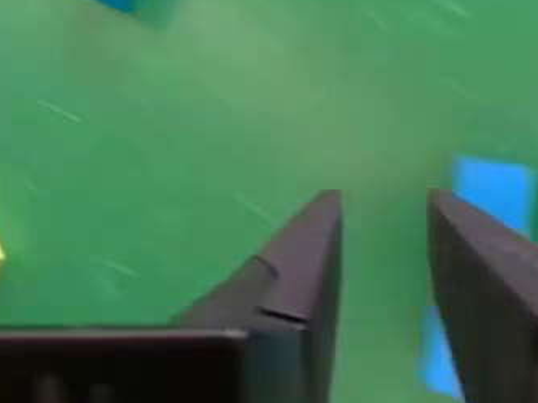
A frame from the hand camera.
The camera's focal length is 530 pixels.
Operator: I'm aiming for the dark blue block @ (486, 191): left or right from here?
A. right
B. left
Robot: A
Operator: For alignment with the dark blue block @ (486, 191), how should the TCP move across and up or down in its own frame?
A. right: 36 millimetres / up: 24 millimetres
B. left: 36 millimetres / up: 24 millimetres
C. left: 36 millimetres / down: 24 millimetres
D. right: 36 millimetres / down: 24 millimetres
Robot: D
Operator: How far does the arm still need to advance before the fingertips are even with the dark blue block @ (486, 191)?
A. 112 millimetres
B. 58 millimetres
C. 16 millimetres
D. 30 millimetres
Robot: B
